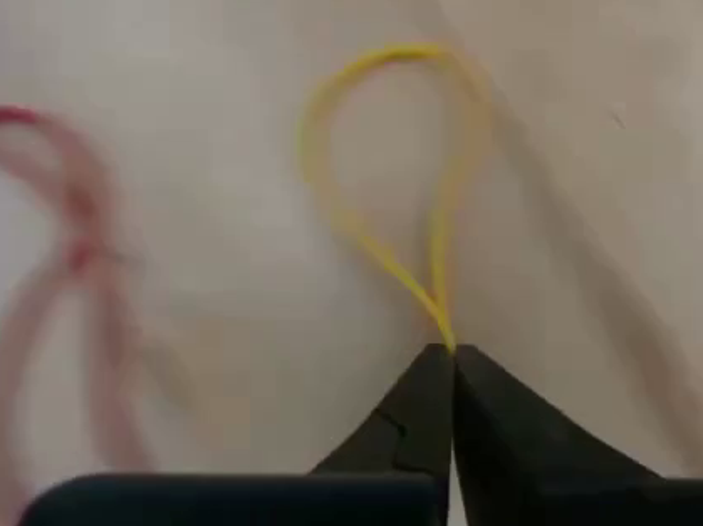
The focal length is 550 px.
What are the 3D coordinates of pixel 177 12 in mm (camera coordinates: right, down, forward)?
(-35, -51, 116)

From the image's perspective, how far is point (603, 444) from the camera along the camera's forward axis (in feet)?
0.20

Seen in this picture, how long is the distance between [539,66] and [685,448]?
0.08 metres

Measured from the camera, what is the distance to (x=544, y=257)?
0.11 meters

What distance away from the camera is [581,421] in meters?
0.11

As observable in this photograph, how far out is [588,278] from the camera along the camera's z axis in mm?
107

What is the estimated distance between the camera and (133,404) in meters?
0.12

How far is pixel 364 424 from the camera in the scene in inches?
2.80

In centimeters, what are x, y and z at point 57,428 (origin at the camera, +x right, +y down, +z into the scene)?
(-6.1, 3.5, 12.0)

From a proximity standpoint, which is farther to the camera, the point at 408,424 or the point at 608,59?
the point at 608,59

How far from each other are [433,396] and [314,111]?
64 millimetres

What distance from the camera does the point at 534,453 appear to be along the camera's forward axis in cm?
6.1

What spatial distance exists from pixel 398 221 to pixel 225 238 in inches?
1.40

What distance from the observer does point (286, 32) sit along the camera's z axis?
4.46 inches

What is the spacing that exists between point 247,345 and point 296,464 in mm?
27

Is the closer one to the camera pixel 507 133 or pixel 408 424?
pixel 408 424

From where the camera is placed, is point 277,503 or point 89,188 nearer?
point 277,503
